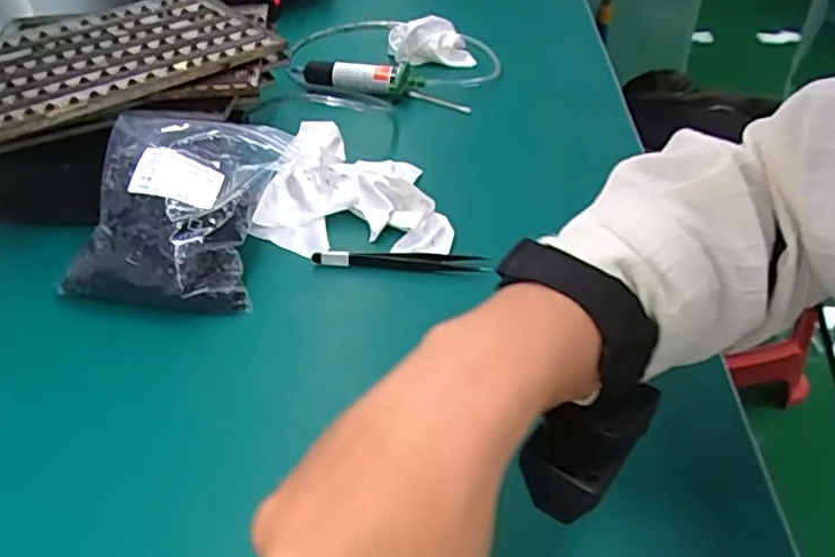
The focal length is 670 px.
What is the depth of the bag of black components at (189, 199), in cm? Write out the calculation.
Edge pixels: (199, 114), (147, 307)
True span parallel to the image plane ~ 14.7 cm
Span in the image = sqrt((199 - 147)**2 + (307 - 114)**2) = 200 px
Distance = focal length * true span / span in the image = 670 * 14.7 / 200 = 49.2 cm
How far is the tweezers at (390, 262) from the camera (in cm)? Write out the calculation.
Edge pixels: (312, 260), (488, 263)
True span parallel to the image plane ~ 12.5 cm
Span in the image = sqrt((488 - 312)**2 + (263 - 260)**2) = 176 px
Distance = focal length * true span / span in the image = 670 * 12.5 / 176 = 47.6 cm
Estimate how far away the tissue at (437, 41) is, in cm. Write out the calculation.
Edge pixels: (388, 52), (474, 57)
True span parallel to the image plane ~ 9.6 cm
Span in the image = sqrt((474 - 388)**2 + (57 - 52)**2) = 86 px
Distance = focal length * true span / span in the image = 670 * 9.6 / 86 = 74.8 cm
